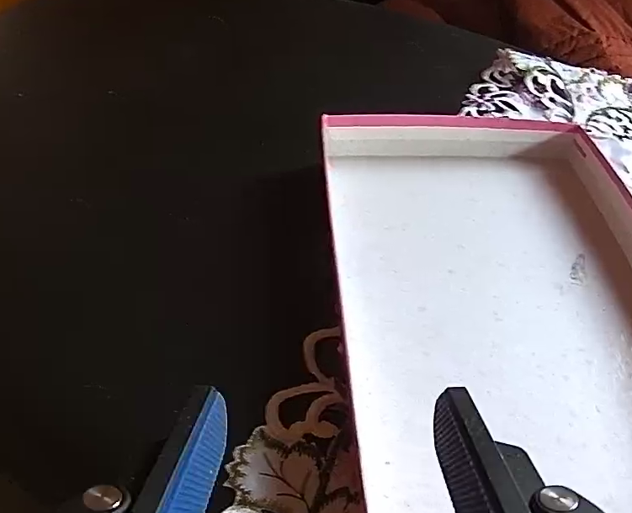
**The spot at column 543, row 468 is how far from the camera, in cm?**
19.6 cm

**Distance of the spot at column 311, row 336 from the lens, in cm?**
24.5 cm

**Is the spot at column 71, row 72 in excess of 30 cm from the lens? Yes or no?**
yes

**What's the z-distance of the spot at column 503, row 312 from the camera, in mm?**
254 mm

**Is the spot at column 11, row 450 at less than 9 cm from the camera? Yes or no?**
no

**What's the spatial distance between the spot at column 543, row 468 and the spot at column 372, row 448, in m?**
0.076 m

